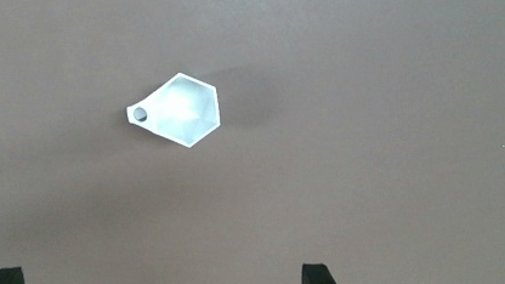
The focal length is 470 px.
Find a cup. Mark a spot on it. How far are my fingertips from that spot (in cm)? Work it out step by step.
Where the fingertips would meet: pixel (163, 273), depth ≈ 16.4 cm
Cup: pixel (179, 109), depth ≈ 62.7 cm
Ahead = object depth − fingertip depth = 62.7 − 16.4 = 46.3 cm
Right of the fingertips ≈ -1.0 cm
Down from the fingertips ≈ -5.0 cm
Straight-line distance = √(ahead² + right² + down²) = √(46.3² + (-1.0)² + (-5.0)²) = 46.6 cm
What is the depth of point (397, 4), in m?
0.613
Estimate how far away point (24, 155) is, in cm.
65.3
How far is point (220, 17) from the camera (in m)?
0.622
